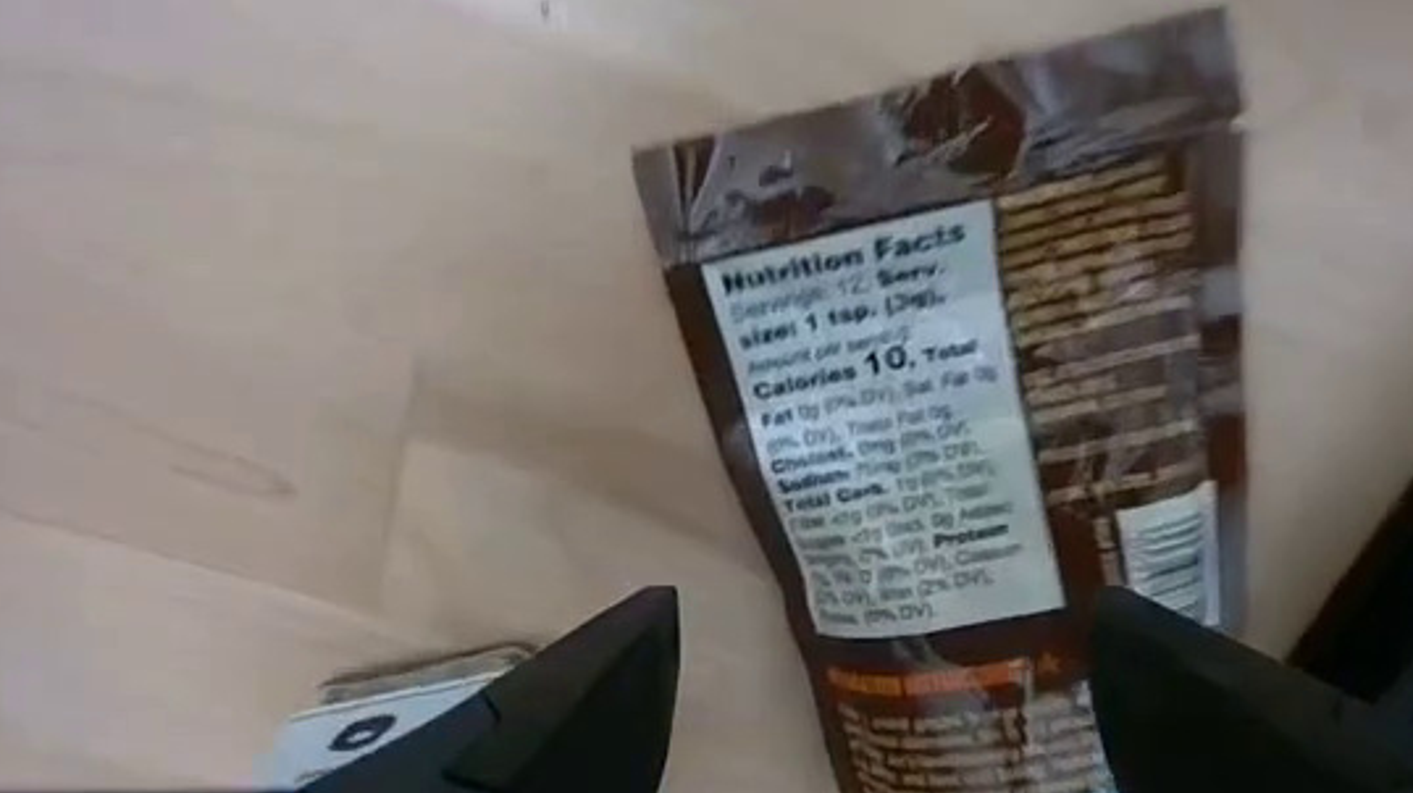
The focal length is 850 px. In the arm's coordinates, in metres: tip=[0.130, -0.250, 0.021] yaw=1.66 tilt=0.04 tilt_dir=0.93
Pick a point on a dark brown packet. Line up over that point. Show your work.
Dark brown packet: pixel (970, 447)
Going straight down, the gripper lands at: (865, 535)
Error right in the image ≈ 0.015 m
Error up in the image ≈ 0.015 m
Image right, in the arm's axes = (cos(yaw), sin(yaw)) = (cos(1.66), sin(1.66)) = (-0.089, 0.996)
Image up, in the arm's axes = (-sin(yaw), cos(yaw)) = (-0.996, -0.089)
Move = error right · image right + error up · image up = 0.015 · (-0.089, 0.996) + 0.015 · (-0.996, -0.089) = (-0.016, 0.014) m
Goal = tip + move = (0.130, -0.250) + (-0.016, 0.014) = (0.114, -0.236) m
Length of the move = √((-0.016)² + 0.014²) = 0.021 m
Lined up already (within 0.02 m)? 0.021 ≥ 0.02, so no
